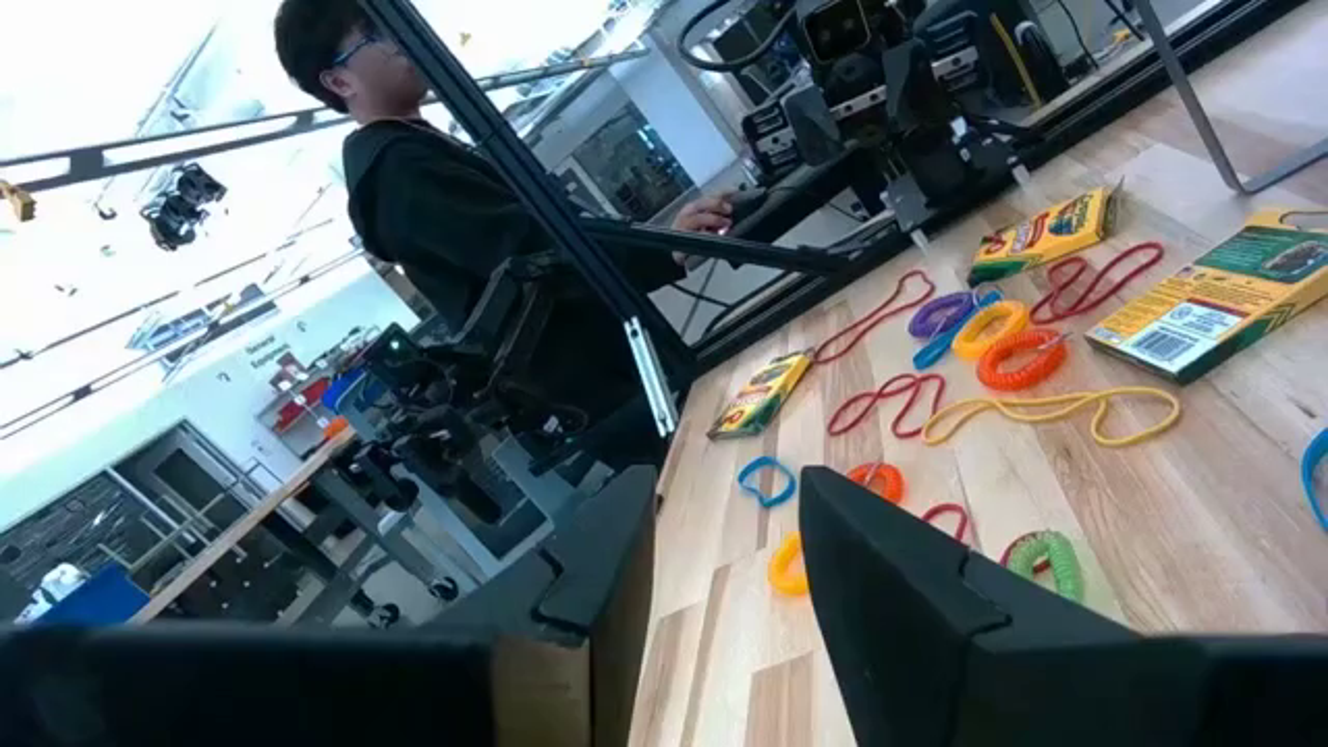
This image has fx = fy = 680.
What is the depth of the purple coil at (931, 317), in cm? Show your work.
Real size ≈ 5.1 cm
Opposite edges: (910, 329), (971, 298)
Apparent size = √((971 − 910)² + (329 − 298)²) = 68 px
Depth = focal length × real size / apparent size = 680 × 5.1 / 68 = 51.0 cm
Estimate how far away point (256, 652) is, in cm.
3.5
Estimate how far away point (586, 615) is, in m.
0.062
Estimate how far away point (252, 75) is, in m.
3.624
